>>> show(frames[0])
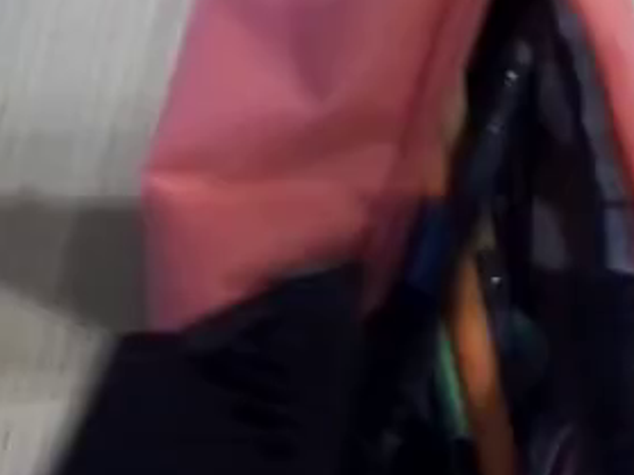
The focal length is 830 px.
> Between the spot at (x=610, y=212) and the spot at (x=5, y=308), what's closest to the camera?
The spot at (x=610, y=212)
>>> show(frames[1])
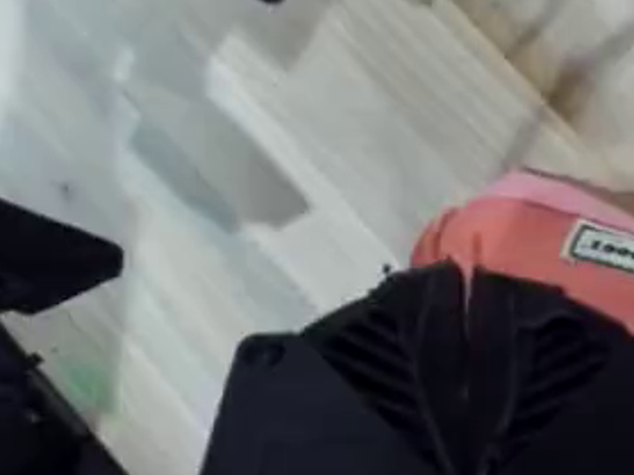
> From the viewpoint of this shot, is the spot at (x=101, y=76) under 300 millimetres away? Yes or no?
No
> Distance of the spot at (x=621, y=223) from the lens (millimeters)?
273 millimetres
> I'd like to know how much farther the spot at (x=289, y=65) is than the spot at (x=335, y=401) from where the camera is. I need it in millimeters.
194 millimetres
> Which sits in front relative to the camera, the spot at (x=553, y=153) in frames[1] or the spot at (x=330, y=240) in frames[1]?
The spot at (x=553, y=153) in frames[1]
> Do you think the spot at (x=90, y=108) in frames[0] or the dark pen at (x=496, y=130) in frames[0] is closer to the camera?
The dark pen at (x=496, y=130) in frames[0]
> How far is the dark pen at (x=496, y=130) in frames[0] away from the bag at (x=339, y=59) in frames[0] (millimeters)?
40 millimetres
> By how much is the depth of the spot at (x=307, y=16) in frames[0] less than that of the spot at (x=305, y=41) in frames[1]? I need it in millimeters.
145 millimetres
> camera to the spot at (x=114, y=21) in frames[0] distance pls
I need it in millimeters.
239 millimetres
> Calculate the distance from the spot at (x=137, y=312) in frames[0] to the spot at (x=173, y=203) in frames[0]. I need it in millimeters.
37 millimetres
